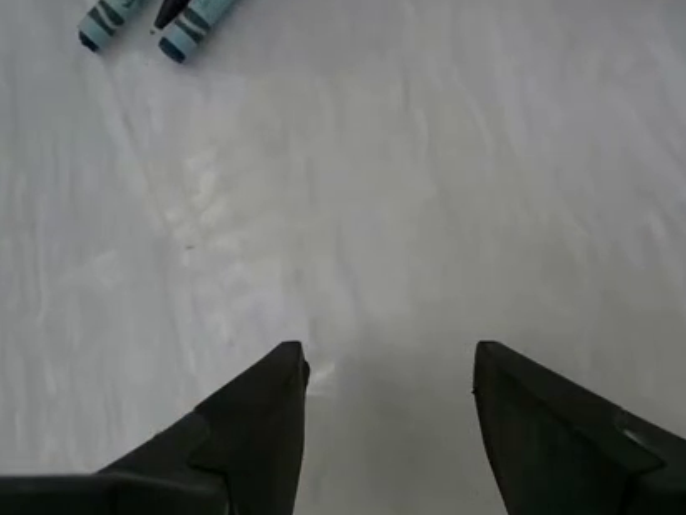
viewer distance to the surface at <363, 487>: 13.0 cm
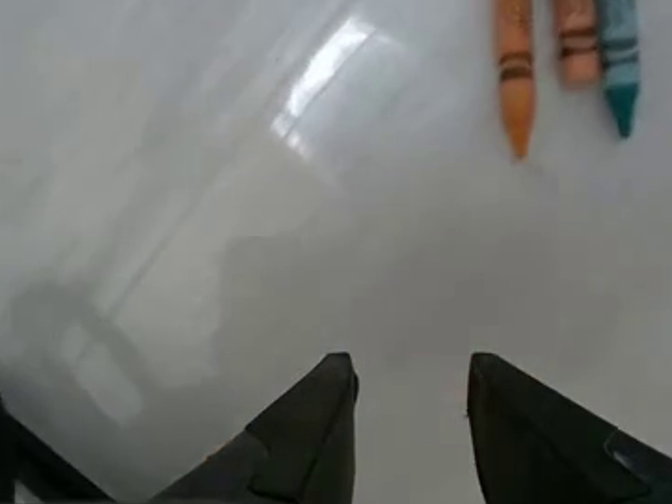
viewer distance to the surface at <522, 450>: 7.8 cm
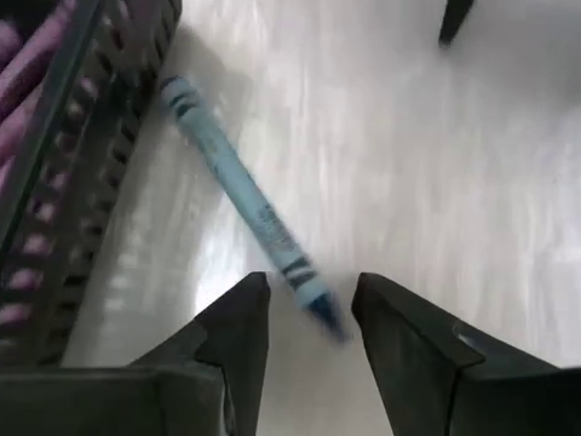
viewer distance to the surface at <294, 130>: 12.3 cm
